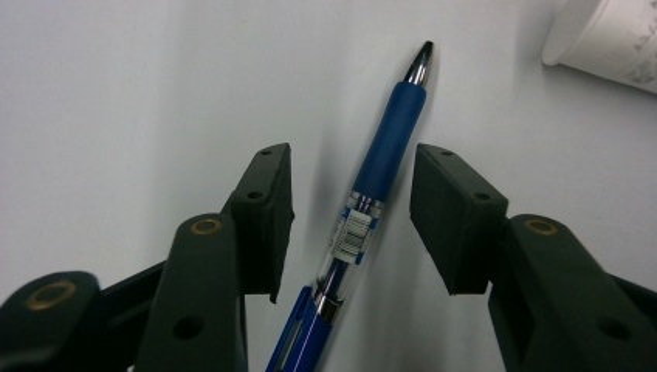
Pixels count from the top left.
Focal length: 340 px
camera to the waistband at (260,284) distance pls I don't see the waistband anywhere in the frame.
